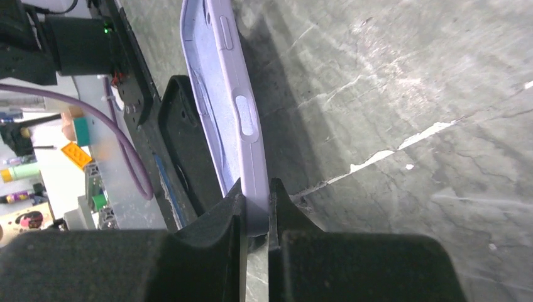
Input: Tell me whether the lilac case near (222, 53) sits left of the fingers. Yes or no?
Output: yes
